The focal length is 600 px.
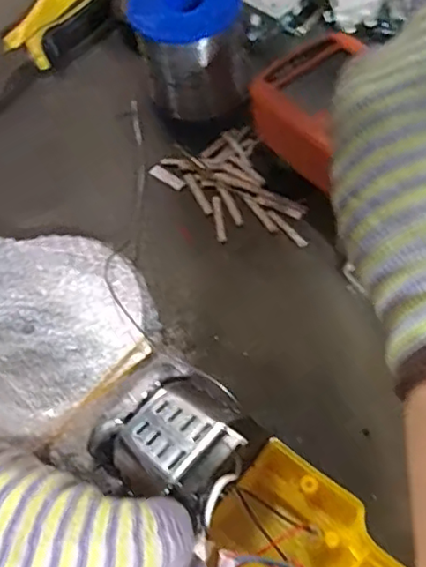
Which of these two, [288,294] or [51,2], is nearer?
[288,294]

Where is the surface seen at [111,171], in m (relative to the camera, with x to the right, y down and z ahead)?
(-0.061, -0.067, 0.382)

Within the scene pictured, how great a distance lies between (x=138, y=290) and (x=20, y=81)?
0.679 ft

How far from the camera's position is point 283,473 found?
259 millimetres

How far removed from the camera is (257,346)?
1.025 ft

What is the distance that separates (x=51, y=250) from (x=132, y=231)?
0.051 m

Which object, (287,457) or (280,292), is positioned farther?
(280,292)

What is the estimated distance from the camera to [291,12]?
43.3 centimetres

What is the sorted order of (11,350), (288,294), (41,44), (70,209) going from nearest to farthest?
1. (11,350)
2. (288,294)
3. (70,209)
4. (41,44)

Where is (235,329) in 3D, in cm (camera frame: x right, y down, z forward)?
(1.3, 2.5, 32.0)

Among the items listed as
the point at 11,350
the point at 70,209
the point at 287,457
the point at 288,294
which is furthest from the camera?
the point at 70,209

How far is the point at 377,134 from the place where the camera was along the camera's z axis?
0.640 feet

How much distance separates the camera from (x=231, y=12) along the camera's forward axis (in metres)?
0.372

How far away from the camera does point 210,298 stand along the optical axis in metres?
0.333

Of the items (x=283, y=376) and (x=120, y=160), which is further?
(x=120, y=160)

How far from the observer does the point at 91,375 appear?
28.2 centimetres

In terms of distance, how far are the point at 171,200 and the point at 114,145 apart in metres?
0.056

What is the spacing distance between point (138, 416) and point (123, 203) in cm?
15.9

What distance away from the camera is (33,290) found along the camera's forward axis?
0.315 meters

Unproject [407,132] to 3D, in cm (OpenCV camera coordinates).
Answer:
(6.1, -4.6, 19.0)

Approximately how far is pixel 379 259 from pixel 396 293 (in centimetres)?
1.3

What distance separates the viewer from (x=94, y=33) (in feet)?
1.524

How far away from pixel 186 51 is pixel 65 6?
15.1 cm
